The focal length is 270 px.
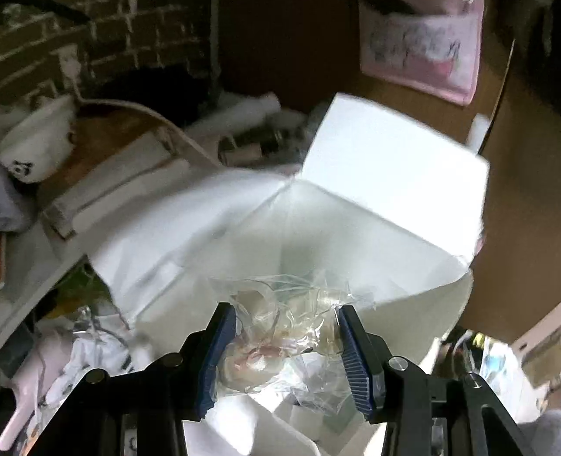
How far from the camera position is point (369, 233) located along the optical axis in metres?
0.190

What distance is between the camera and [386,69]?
338 mm

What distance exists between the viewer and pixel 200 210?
17.2 centimetres

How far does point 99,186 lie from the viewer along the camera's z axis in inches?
8.62

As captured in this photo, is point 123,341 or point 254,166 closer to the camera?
point 123,341

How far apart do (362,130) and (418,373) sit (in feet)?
0.516

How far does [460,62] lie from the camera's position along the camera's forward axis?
0.814 ft

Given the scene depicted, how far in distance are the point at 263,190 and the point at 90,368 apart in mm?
254

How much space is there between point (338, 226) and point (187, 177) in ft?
0.539

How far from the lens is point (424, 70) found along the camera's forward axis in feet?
0.954

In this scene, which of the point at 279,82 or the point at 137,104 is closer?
the point at 137,104

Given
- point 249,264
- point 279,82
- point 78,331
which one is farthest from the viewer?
point 279,82

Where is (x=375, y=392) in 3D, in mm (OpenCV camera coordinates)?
(28, 47, 64)

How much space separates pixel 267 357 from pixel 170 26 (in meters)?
0.673

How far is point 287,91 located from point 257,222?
0.416m

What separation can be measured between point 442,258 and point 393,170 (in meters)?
0.071

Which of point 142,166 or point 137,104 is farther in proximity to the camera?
point 137,104

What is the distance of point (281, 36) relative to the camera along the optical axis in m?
0.428

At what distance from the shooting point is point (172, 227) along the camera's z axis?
6.37 inches

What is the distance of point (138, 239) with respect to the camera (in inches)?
6.16

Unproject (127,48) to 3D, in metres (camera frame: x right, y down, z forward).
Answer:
(-0.322, -0.385, 0.405)

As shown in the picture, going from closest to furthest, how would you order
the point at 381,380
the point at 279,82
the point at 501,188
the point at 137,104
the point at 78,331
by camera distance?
1. the point at 381,380
2. the point at 78,331
3. the point at 137,104
4. the point at 501,188
5. the point at 279,82

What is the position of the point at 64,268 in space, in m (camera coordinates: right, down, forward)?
(-0.212, 0.036, 0.198)
